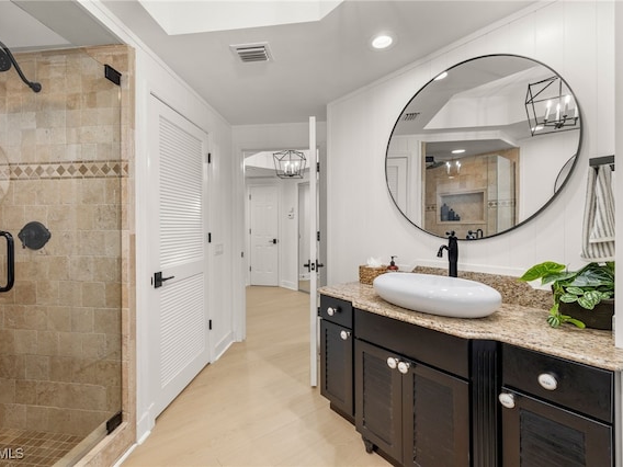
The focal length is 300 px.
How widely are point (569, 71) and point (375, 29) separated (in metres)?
0.97

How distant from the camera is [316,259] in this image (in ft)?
7.51

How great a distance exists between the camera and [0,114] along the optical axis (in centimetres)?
175

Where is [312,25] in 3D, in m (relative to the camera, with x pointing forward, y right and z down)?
(1.67, 0.00, -1.14)

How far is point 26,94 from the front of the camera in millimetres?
1763

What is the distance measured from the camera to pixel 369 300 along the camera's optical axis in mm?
1730

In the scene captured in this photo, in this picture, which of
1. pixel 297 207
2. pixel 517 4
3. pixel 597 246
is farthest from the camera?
pixel 297 207

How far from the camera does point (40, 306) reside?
1808mm

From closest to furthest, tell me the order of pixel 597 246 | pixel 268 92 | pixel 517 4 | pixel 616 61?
pixel 616 61, pixel 597 246, pixel 517 4, pixel 268 92

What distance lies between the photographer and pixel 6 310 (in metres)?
1.80

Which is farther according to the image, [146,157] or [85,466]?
[146,157]

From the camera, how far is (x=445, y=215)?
194 cm

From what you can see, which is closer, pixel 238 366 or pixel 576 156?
pixel 576 156

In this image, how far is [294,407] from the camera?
2.17 metres

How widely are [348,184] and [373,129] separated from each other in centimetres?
47

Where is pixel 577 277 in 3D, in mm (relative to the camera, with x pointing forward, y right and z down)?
(1285, 1076, 180)

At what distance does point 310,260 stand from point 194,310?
1.12 meters

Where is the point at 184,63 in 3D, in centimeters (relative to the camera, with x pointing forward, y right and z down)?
(206, -87, -117)

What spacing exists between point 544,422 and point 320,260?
262 centimetres

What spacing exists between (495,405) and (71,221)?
235 centimetres

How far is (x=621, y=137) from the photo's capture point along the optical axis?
1062 mm

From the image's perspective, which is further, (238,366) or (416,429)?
(238,366)

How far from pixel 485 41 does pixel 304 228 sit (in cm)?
506
